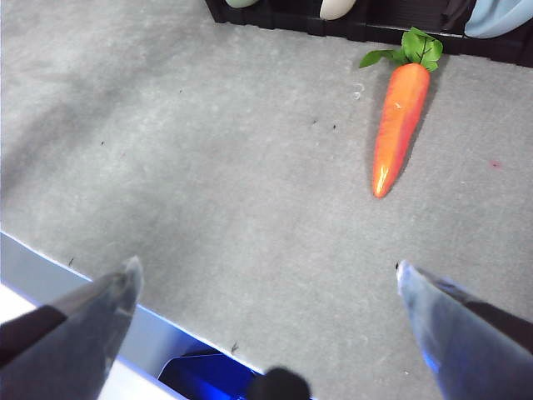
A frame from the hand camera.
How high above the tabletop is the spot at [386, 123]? 2.7 centimetres
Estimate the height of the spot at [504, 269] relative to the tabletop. 0.0 centimetres
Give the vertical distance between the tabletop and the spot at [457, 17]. 2.6 centimetres
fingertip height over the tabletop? 21.7 centimetres
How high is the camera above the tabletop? 34.5 centimetres
